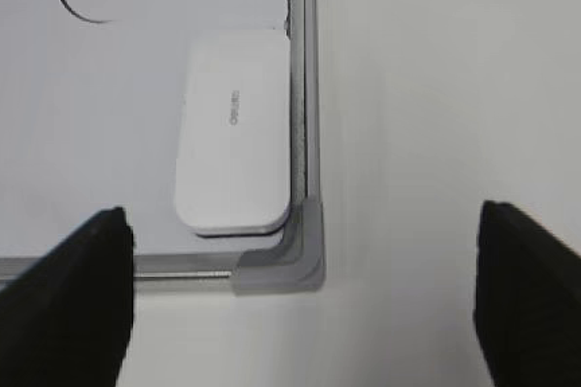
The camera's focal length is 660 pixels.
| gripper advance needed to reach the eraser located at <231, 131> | 9.2 inches |
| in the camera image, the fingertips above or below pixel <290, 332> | Above |
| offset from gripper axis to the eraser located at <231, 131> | Left by 1.4 inches, then down by 3.5 inches |
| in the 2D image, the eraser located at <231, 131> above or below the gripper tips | Above |
